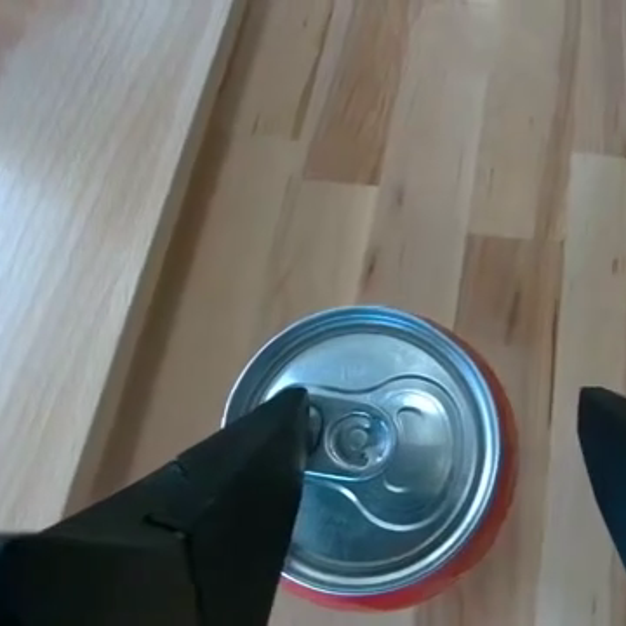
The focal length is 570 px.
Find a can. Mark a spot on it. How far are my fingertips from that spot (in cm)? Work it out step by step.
Where the fingertips would meet: pixel (449, 417), depth: about 11.0 cm
Can: pixel (411, 475), depth: about 10.6 cm
Forward = object depth - fingertip depth = 10.6 - 11.0 = -0.4 cm
Right of the fingertips: about -0.7 cm
Down from the fingertips: about 1.0 cm
Total distance = sqrt(forward^2 + right^2 + down^2) = sqrt((-0.4)^2 + (-0.7)^2 + 1.0^2) = 1.3 cm
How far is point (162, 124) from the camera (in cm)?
23.3
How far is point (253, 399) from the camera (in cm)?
11.2
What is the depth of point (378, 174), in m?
0.270
